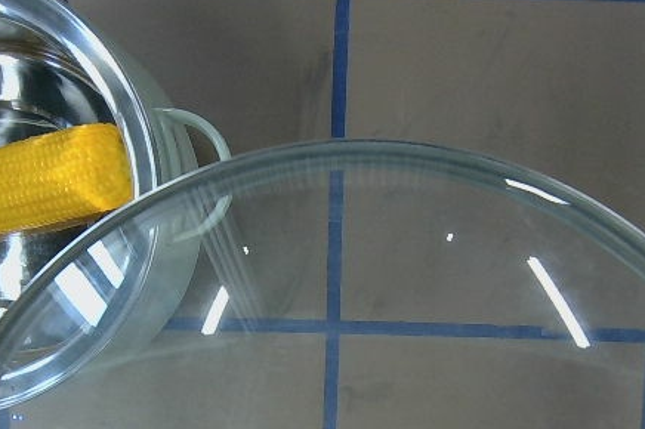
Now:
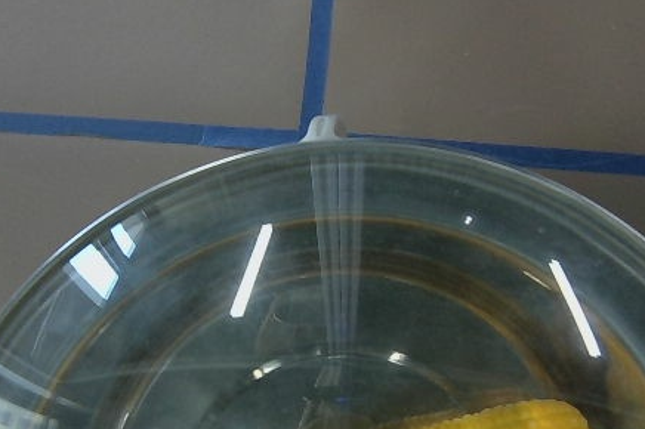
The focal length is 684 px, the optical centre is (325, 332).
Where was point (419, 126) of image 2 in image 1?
out of view
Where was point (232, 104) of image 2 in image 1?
out of view
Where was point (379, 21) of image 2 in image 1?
out of view
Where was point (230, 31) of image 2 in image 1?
out of view
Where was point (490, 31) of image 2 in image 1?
out of view
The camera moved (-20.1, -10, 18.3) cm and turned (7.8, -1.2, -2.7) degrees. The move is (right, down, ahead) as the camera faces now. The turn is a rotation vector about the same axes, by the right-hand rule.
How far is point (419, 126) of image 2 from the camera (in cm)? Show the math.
In image 1: out of view, so can't triangulate
Depth by eye ≈ 32.0 cm
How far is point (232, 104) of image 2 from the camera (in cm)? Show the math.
In image 1: out of view, so can't triangulate
Depth by eye ≈ 32.2 cm
